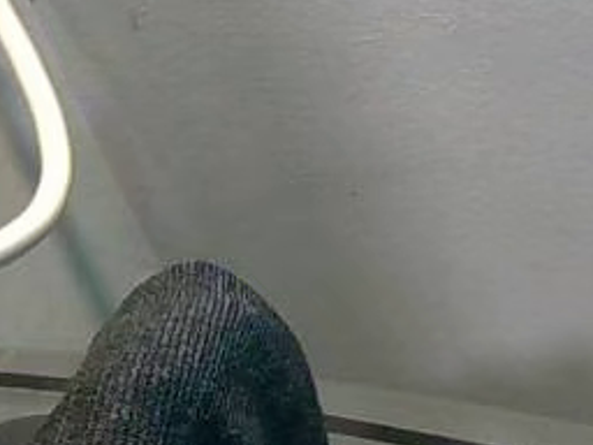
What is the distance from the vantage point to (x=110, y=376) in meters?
0.082

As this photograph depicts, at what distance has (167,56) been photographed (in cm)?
69.5

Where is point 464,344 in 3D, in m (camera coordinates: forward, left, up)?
(0.709, -0.129, -0.093)

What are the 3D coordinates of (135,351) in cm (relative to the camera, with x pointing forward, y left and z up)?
(8.5, 1.4, -1.1)

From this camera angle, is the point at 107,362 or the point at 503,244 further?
the point at 503,244

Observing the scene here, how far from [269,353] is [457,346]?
63.5cm

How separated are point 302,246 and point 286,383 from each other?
0.629m

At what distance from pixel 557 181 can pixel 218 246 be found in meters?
0.279

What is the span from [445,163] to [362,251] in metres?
0.104

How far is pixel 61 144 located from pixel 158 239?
234mm

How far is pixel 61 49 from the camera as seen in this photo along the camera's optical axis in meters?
0.733

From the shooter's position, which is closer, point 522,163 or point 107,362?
point 107,362

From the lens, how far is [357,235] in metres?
0.702

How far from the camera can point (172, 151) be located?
733 mm

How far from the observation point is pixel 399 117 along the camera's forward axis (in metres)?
0.641

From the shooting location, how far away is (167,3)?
2.209ft

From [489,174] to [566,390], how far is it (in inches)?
7.28

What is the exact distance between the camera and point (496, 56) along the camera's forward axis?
1.935 ft

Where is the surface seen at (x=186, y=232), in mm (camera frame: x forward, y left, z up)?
(762, 85, -8)

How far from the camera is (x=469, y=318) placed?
2.289ft
